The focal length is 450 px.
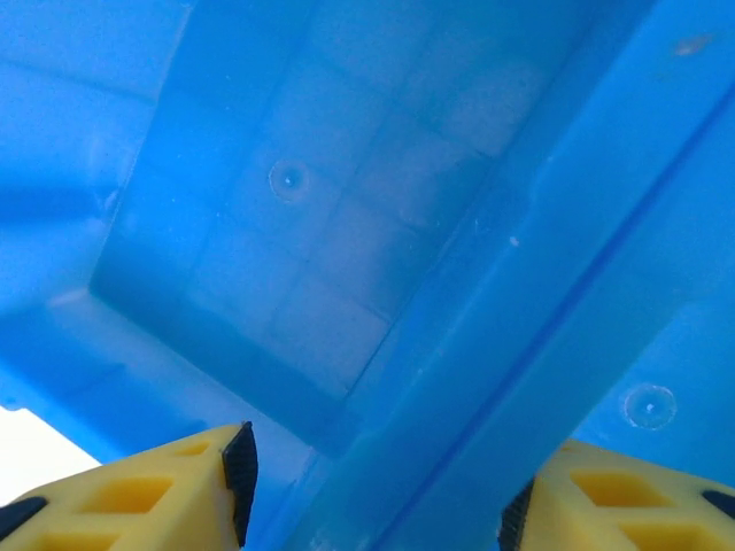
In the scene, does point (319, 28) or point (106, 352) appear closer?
point (319, 28)

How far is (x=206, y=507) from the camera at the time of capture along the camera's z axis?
67mm

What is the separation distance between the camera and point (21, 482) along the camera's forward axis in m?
0.24

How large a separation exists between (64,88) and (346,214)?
0.10 meters

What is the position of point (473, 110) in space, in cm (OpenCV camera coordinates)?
(3.8, -5.6, 15.2)

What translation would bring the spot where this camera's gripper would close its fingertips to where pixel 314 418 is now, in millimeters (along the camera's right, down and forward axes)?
(-22, 25, 98)

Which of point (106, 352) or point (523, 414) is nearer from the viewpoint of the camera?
point (523, 414)

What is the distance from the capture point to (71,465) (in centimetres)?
23.2

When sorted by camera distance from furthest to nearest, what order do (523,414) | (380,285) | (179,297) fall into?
(179,297), (380,285), (523,414)

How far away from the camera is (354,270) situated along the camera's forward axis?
174 mm

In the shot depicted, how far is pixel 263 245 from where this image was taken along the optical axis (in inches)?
7.13

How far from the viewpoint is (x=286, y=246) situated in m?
0.18

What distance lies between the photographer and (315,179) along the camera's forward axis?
0.17 metres

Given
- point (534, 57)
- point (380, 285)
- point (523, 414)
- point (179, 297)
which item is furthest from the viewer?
point (179, 297)

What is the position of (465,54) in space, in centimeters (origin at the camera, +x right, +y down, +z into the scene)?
(3.4, -7.4, 14.9)

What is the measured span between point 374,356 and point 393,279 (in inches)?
1.27

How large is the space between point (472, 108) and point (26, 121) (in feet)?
0.47

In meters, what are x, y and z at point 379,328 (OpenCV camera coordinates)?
(0.007, 0.020, 0.176)

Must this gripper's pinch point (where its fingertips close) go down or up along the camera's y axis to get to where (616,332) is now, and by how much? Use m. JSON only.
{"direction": "up", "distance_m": 0.028}

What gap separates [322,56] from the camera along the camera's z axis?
161 millimetres

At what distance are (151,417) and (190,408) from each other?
1.6 centimetres

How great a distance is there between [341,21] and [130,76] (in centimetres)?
7.9

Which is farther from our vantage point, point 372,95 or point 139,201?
point 139,201

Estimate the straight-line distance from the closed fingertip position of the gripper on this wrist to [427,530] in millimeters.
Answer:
25

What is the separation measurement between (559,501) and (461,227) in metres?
0.11

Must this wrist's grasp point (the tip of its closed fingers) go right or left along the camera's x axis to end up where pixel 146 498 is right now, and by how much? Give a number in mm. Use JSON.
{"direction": "left", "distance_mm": 35}

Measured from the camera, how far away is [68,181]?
165mm
